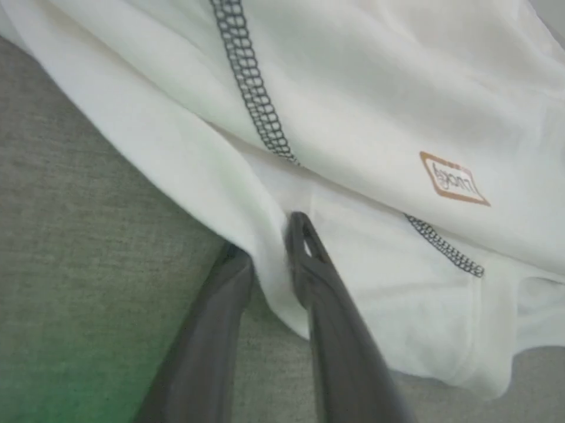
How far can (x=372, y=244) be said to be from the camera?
0.13m

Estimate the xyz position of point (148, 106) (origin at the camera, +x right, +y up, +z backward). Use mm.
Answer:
(-44, 35, -91)

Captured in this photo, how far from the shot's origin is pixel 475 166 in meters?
0.17

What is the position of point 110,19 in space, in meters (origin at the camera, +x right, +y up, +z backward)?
(-0.054, 0.060, -0.083)

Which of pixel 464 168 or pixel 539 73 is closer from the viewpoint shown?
pixel 464 168

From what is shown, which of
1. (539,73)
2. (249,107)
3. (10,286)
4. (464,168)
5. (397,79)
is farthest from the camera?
(539,73)

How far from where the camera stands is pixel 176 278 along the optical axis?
0.09m

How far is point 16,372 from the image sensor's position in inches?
2.62

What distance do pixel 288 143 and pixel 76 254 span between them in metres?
0.08

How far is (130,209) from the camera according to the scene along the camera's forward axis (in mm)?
86

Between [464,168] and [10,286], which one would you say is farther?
[464,168]

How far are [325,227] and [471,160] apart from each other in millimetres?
109

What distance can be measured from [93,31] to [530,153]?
249mm

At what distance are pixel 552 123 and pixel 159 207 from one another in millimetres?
264

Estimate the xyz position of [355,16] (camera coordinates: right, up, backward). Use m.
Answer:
(0.029, 0.077, -0.112)

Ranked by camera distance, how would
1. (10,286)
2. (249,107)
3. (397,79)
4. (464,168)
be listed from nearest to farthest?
(10,286) → (249,107) → (397,79) → (464,168)

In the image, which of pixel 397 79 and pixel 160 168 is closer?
pixel 160 168

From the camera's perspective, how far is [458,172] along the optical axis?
0.16m

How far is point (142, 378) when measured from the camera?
7.9cm

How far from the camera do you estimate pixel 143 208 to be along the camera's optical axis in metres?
0.09

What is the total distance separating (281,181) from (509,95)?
0.17m

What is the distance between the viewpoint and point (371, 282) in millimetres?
126

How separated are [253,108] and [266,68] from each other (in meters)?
0.02
